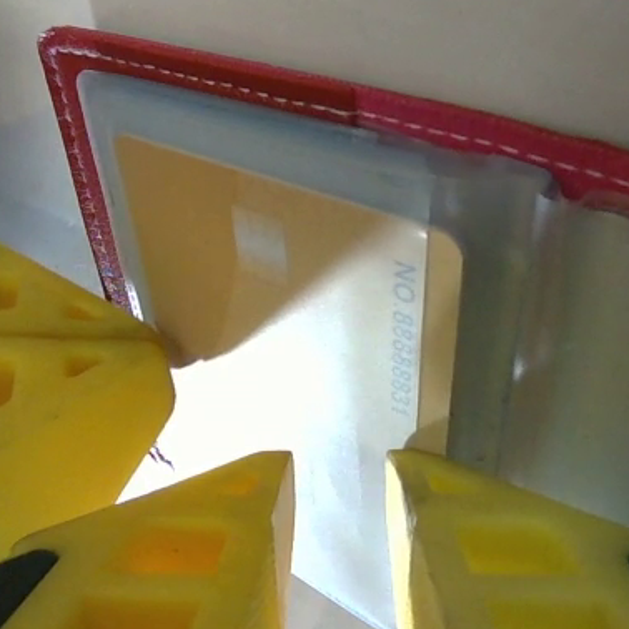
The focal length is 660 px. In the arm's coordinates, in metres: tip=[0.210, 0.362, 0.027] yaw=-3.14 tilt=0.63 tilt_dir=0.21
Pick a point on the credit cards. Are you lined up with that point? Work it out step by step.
Credit cards: pixel (290, 298)
Going straight down, the gripper lands at: (358, 464)
Gap right in the picture ≈ -0.011 m
Gap up in the picture ≈ 0.026 m
Picture right, in the arm's axes = (cos(yaw), sin(yaw)) = (cos(-3.14), sin(-3.14)) = (-1.000, -0.002)
Picture up, in the arm's axes = (-sin(yaw), cos(yaw)) = (0.002, -1.000)
Move = gap right × picture right + gap up × picture up = -0.011 × (-1.000, -0.002) + 0.026 × (0.002, -1.000) = (0.011, -0.026) m
New position = tip + move = (0.210, 0.362) + (0.011, -0.026) = (0.221, 0.336) m
Distance to move = √(0.011² + (-0.026)²) = 0.028 m
Lined up (within 0.02 m)? 0.028 ≥ 0.02, so no
